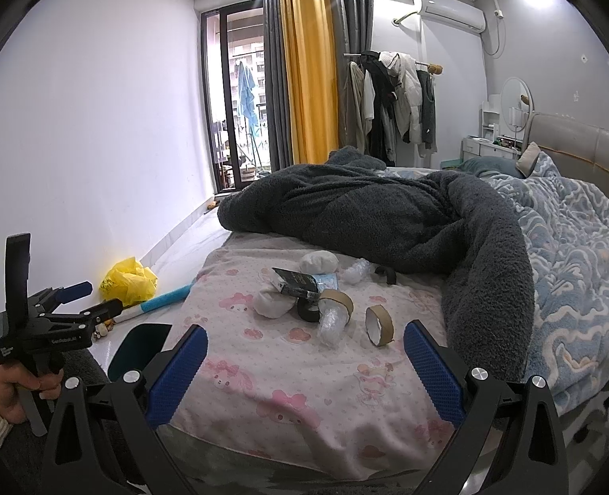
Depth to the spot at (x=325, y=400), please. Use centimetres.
23.0 centimetres, roughly.

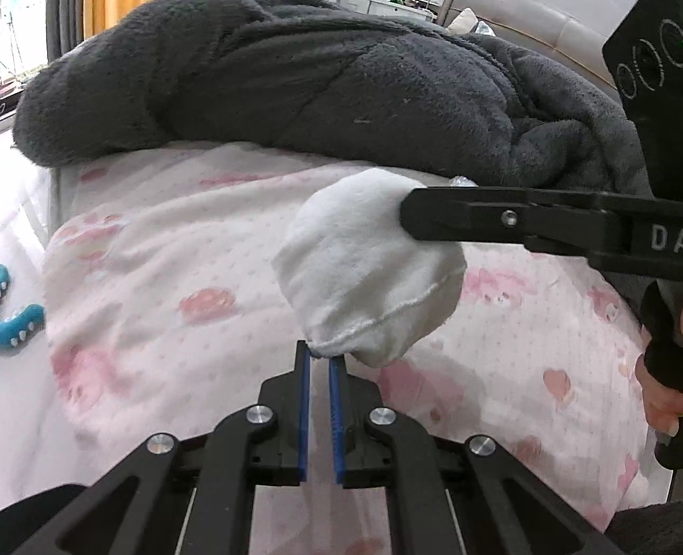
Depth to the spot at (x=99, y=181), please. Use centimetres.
20.8 centimetres, roughly.

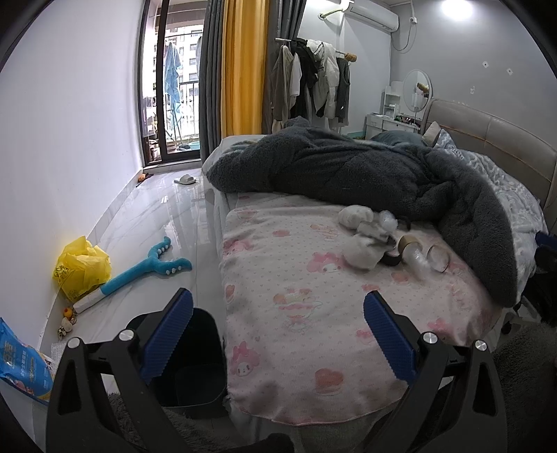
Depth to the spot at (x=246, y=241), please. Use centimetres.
37.6 centimetres, roughly.

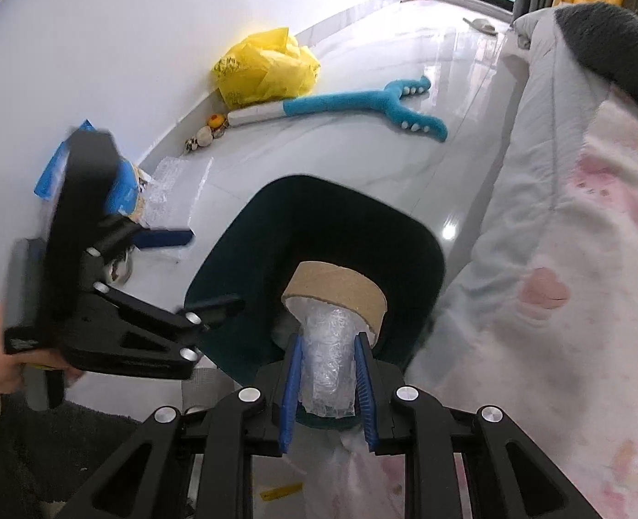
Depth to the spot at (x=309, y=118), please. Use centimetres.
74.2 centimetres, roughly.

